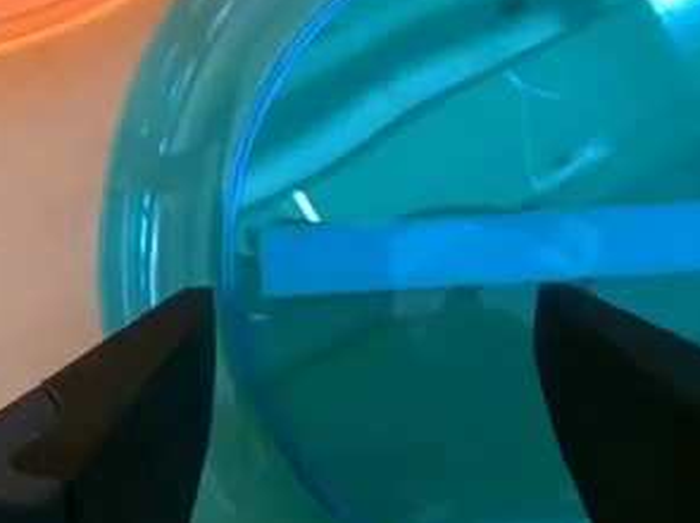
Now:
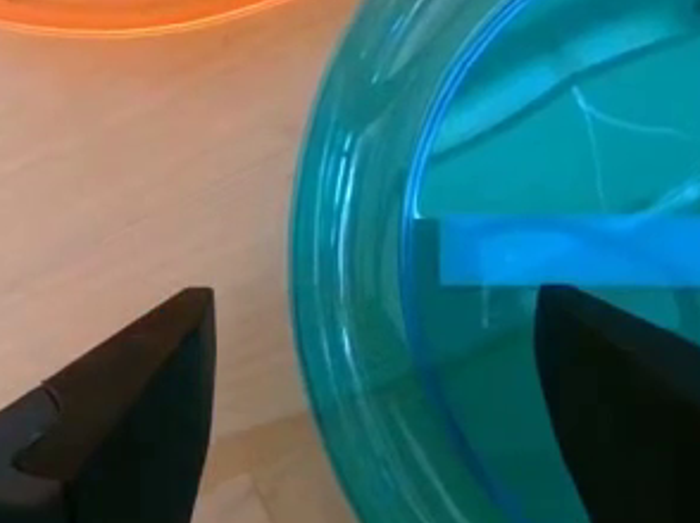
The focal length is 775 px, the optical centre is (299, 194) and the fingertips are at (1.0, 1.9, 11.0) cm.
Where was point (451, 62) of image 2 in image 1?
[261, 77]
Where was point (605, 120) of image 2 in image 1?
[417, 126]
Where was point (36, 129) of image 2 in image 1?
out of view
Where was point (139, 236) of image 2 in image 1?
out of view
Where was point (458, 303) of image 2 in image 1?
[282, 315]
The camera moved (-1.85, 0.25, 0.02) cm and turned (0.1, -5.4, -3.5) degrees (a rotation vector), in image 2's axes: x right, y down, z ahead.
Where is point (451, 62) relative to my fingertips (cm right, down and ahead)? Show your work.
Match in image 1: (261, 77)
Lens distortion: small
Corrected for the turn = (261, 77) rotated by (-0.1, 5.4, 3.5) degrees = (341, 78)
Shift in x = 341 - 451 = -110 px
Pixels from centre = 341 - 299 = 42 px
Depth = (focal length × move right - pixels from centre × move ahead) / shift = (775 × (-1.85) - 42 × 0.02) / (-110) = (-1433.75 - 0.84) / (-110) = -1434.59 / (-110) = 13.0 cm
Right of the camera = (x - centre x) × depth / focal length = (451 - 299) × 13.0 / 775 = 2.5 cm
Down from the camera = (y - centre y) × depth / focal length = (62 - 194) × 13.0 / 775 = -2.2 cm
Offset = (right, down, depth) - fingertips = (2.5, -2.2, 13.0) - (1.0, 1.9, 11.0) = (1.5, -4.1, 2.0) cm
Between the fingers? no
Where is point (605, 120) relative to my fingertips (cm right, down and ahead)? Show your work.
Match in image 1: (417, 126)
Lens distortion: small
Corrected for the turn = (417, 126) rotated by (-0.1, 5.4, 3.5) degrees = (497, 136)
Shift in x = 497 - 605 = -108 px
Pixels from centre = 497 - 299 = 198 px
Depth = (focal length × move right - pixels from centre × move ahead) / shift = (775 × (-1.85) - 198 × 0.02) / (-108) = (-1433.75 - 3.96) / (-108) = -1437.71 / (-108) = 13.3 cm
Right of the camera = (x - centre x) × depth / focal length = (605 - 299) × 13.3 / 775 = 5.3 cm
Down from the camera = (y - centre y) × depth / focal length = (120 - 194) × 13.3 / 775 = -1.3 cm
Offset = (right, down, depth) - fingertips = (5.3, -1.3, 13.3) - (1.0, 1.9, 11.0) = (4.3, -3.2, 2.3) cm
Between the fingers? no
